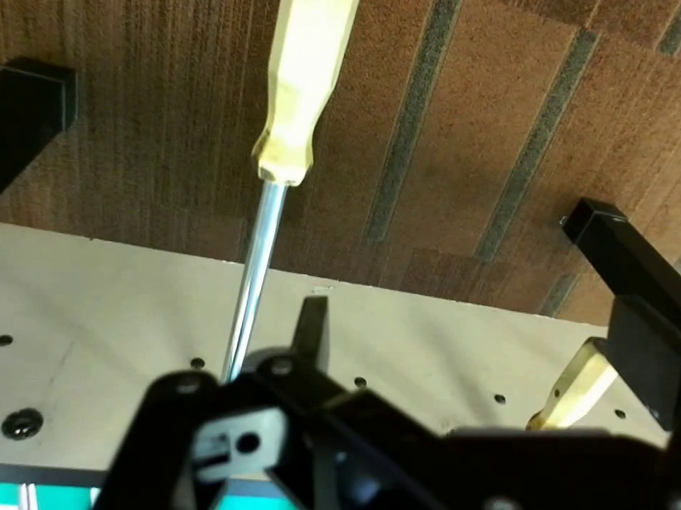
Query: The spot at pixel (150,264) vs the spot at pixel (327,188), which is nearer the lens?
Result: Should be the spot at pixel (150,264).
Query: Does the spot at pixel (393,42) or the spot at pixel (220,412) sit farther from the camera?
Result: The spot at pixel (393,42), I'd say.
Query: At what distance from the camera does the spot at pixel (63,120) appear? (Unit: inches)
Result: The spot at pixel (63,120) sits about 42.4 in away.
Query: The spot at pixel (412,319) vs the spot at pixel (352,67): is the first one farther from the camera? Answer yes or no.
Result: No
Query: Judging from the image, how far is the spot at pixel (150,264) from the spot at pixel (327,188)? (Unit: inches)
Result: Close to 27.9 in.
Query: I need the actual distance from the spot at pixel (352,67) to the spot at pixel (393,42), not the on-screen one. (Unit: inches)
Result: Just about 3.9 in.
